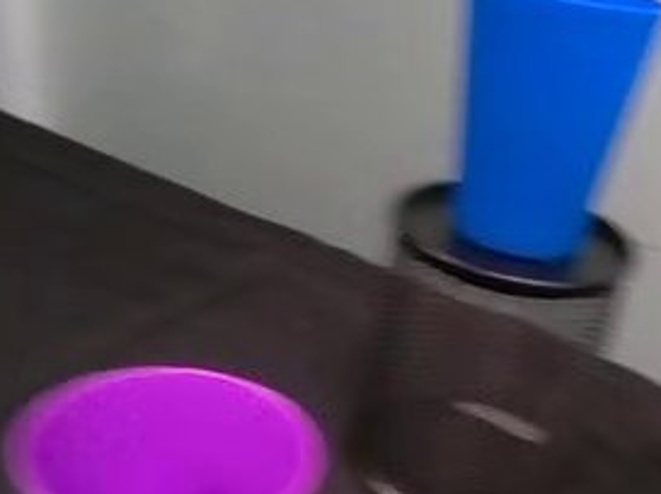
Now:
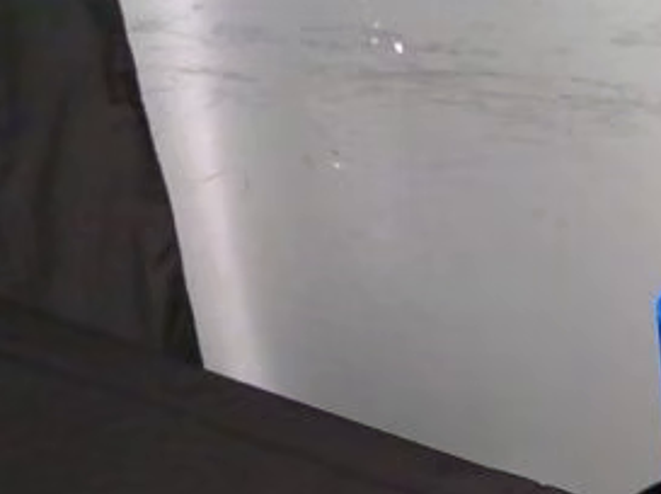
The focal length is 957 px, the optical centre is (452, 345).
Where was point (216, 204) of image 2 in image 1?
out of view
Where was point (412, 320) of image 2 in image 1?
[219, 128]
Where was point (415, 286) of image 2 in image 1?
[227, 92]
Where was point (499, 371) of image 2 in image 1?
[301, 191]
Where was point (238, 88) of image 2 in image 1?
out of view
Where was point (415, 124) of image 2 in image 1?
out of view
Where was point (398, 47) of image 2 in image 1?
out of view
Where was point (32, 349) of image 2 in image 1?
out of view
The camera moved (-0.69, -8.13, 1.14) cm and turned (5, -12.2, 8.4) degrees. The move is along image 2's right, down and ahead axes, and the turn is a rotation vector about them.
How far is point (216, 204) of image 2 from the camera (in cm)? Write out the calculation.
Same point in image 1: out of view, so can't triangulate
Depth ≈ 101.9 cm
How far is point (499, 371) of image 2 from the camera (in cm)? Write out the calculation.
Same point in image 1: (301, 191)
Lens distortion: small
With the camera's turn undone = (301, 191) rotated by (-5, 12.2, -8.4) degrees = (492, 285)
Disparity in y = 285 − 371 = -86 px
Pixels from centre = 285 − 345 = -60 px
Depth = (focal length × move down − pixels from centre × move ahead) ÷ disparity = (957 × (-8.13) − (-60) × 1.14) ÷ (-86) = (-7780.41 − (-68.4)) ÷ (-86) = -7712.01 ÷ (-86) = 89.7 cm
